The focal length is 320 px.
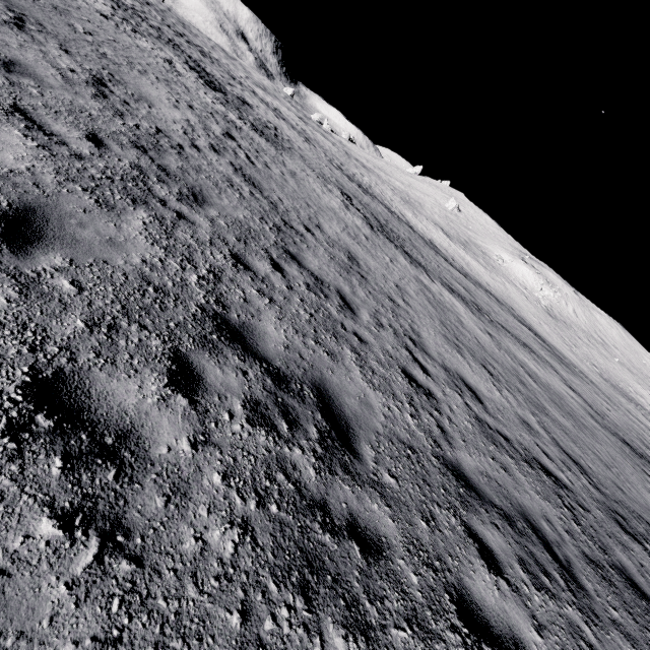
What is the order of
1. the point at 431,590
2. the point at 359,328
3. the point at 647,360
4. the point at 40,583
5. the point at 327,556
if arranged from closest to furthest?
the point at 40,583
the point at 327,556
the point at 431,590
the point at 359,328
the point at 647,360

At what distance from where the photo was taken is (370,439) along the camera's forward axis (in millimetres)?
4352

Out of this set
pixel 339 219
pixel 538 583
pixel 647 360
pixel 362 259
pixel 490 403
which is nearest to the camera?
pixel 538 583

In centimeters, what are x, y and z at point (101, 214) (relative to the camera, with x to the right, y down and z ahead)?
(-314, -154, 455)

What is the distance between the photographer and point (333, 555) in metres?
2.72

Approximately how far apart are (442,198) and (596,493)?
79.5 m

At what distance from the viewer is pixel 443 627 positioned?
283cm

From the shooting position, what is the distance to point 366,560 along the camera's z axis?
9.43ft

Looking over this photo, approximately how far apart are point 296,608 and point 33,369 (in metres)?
2.56

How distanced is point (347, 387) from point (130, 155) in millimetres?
6395

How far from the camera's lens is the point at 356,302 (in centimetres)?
836

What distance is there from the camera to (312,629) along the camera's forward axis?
7.23ft

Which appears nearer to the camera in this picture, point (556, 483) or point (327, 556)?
point (327, 556)

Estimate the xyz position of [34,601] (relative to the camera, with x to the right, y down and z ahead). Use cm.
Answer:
(-141, 134, 158)

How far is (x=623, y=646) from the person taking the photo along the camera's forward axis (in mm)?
4160

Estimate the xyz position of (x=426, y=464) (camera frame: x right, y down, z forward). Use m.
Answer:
(1.47, 2.03, 4.71)

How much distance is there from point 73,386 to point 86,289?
1.29 m

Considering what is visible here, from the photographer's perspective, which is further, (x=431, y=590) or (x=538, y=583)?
(x=538, y=583)

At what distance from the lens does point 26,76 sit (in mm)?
6469

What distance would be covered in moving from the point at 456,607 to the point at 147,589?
281 cm

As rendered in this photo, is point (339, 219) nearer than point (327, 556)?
No

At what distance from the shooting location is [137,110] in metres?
9.09

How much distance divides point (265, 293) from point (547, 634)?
568 centimetres
